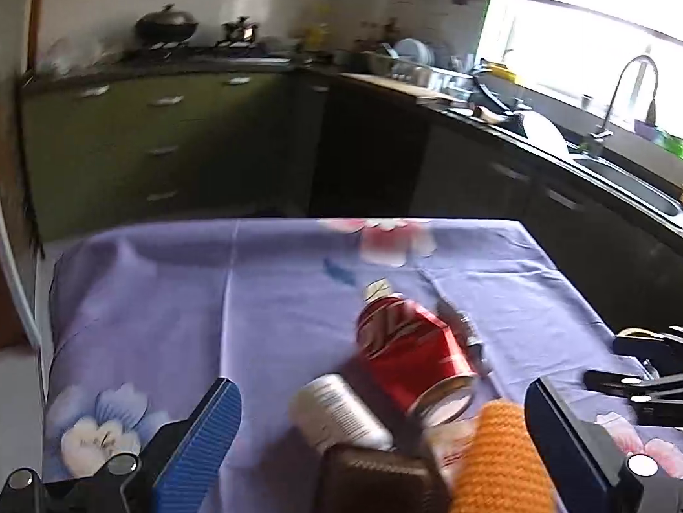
Is the breadth of the crushed red can at <411, 353> smaller than 10 centimetres? (yes/no) -> Yes.
